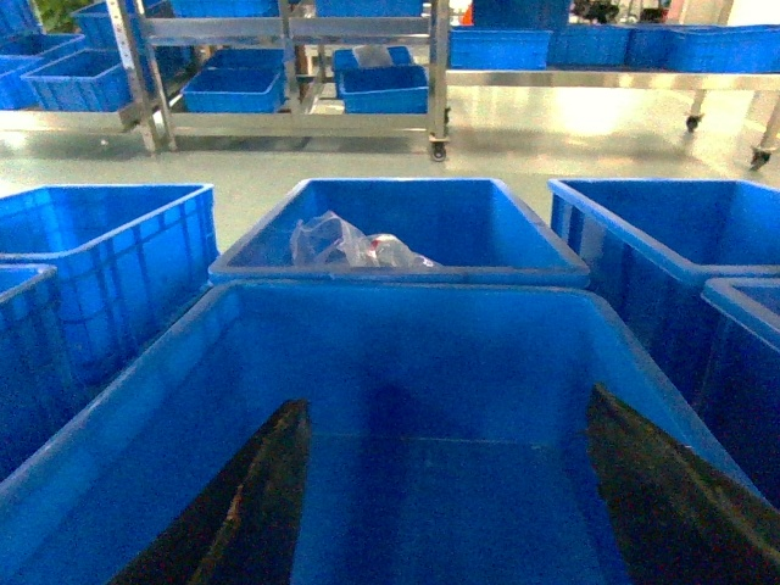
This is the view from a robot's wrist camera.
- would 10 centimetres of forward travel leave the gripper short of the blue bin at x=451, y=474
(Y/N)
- Y
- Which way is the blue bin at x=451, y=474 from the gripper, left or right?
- right
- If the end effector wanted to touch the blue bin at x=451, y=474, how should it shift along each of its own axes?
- 3.7 centimetres right; 27.2 centimetres down; 21.5 centimetres forward
